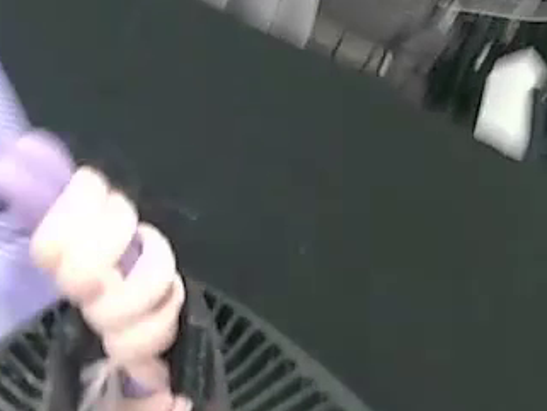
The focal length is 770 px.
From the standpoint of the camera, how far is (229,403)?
0.099m

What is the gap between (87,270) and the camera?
11.0 centimetres

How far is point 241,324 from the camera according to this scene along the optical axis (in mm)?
113

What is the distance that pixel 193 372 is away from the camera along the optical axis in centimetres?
10.8

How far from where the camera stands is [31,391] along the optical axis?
0.097m

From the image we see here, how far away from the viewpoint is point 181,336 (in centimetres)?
11.4
